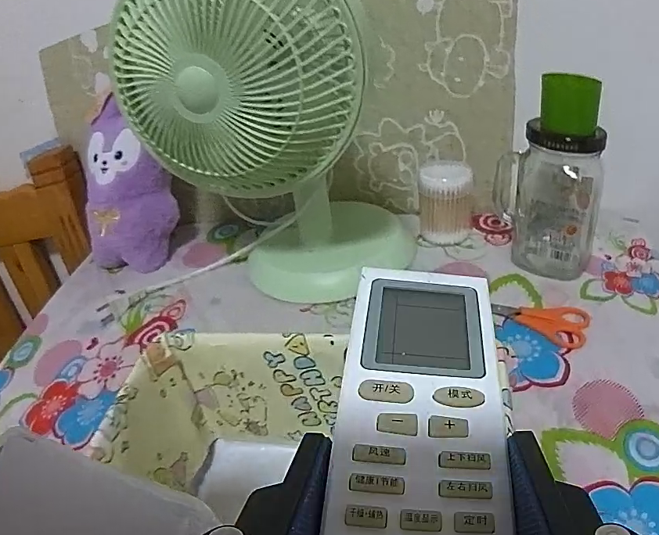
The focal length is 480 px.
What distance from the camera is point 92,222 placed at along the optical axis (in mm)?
531

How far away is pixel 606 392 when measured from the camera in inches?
11.63

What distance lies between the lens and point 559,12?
41.2 centimetres

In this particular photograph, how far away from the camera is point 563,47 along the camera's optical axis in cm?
43.2

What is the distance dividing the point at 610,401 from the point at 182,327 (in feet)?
1.22

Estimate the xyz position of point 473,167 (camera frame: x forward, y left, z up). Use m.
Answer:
(0.526, -0.161, 0.117)

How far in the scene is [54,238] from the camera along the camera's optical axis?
0.64 meters

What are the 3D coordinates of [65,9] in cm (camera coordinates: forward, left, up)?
(49.2, 35.6, 33.7)

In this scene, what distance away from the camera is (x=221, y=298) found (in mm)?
471

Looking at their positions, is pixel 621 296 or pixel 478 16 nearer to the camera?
pixel 621 296

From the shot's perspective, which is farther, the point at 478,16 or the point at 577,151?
the point at 478,16

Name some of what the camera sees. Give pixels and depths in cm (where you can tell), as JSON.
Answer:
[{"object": "clear box", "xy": [70, 516]}, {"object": "silver remote control", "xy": [419, 454], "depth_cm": 10.6}]

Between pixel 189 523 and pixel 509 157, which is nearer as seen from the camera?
pixel 189 523

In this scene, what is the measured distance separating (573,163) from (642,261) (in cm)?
15.9

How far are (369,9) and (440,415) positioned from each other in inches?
18.16

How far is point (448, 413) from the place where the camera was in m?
0.11

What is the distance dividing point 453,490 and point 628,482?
221 mm

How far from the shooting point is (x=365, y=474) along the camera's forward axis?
102mm
